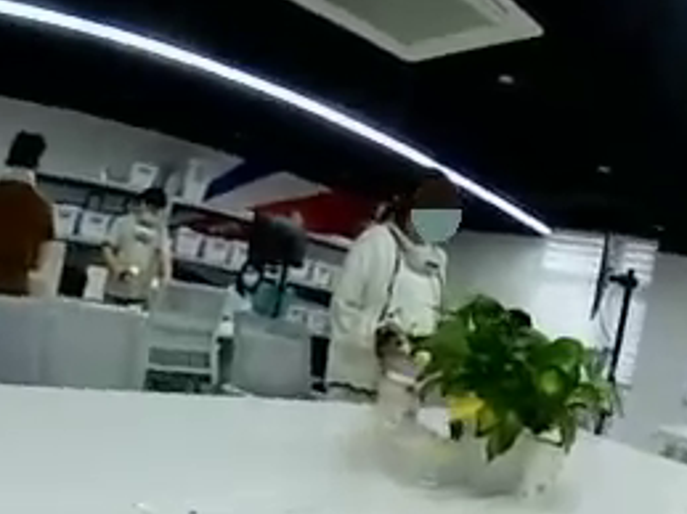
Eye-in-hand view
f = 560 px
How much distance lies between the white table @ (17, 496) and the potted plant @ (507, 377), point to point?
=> Around 744 mm.
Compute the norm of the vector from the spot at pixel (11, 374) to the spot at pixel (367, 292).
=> roughly 1096 mm
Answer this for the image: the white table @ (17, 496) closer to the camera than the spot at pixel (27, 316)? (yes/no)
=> yes
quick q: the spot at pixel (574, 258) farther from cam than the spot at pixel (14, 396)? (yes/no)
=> yes
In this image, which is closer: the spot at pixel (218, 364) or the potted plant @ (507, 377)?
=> The potted plant @ (507, 377) is the nearer one.
